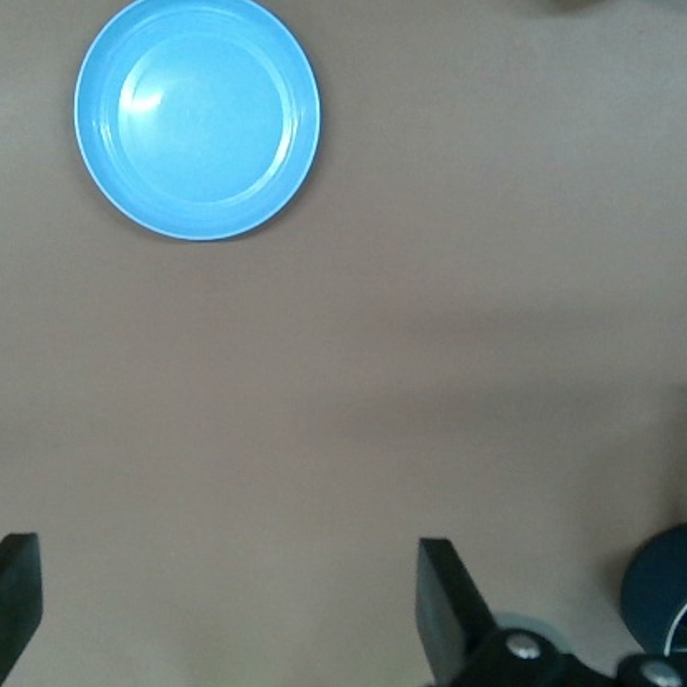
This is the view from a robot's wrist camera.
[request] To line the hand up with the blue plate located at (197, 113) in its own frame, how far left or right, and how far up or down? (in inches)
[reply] left: 2.0 and up: 7.4
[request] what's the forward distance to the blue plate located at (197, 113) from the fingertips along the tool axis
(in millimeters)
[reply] 395
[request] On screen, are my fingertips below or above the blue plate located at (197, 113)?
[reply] below
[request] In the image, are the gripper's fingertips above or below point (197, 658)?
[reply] above
